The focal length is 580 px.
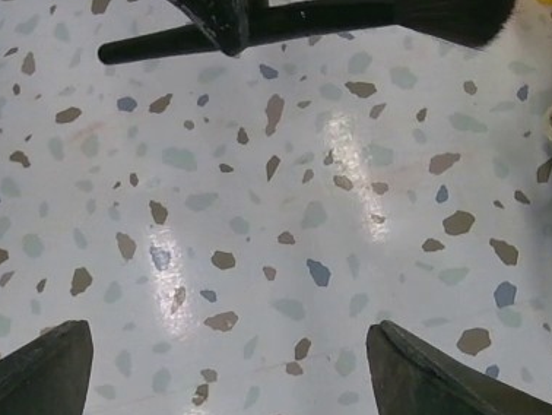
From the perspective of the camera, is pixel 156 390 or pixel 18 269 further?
pixel 18 269

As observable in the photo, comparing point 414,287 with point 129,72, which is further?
point 129,72

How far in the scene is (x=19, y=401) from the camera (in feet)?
0.311

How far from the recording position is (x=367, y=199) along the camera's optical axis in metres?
0.369

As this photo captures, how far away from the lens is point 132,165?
15.72 inches

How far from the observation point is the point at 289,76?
16.08 inches

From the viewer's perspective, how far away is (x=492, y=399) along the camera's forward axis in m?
0.092

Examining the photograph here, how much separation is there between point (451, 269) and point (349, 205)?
0.073 meters

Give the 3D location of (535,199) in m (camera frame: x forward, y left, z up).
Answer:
(0.356, -0.154, 0.004)

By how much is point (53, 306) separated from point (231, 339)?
124 mm

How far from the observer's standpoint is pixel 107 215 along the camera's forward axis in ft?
1.273

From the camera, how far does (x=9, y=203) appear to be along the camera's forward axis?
40.1cm

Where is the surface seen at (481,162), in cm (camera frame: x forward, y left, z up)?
(36.8, -12.6, 2.7)

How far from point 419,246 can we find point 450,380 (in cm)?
26.0

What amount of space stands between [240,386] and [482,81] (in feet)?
0.813

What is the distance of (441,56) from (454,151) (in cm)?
6.9

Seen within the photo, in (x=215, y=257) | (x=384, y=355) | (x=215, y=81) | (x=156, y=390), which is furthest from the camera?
(x=215, y=81)

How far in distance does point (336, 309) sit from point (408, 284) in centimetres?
4.5

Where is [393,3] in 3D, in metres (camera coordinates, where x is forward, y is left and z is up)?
(0.221, -0.042, 0.074)

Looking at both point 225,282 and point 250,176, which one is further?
point 250,176

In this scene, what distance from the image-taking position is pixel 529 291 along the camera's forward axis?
33.6cm

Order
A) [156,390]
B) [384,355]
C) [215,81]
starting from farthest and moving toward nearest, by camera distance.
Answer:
1. [215,81]
2. [156,390]
3. [384,355]

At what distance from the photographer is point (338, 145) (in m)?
0.385
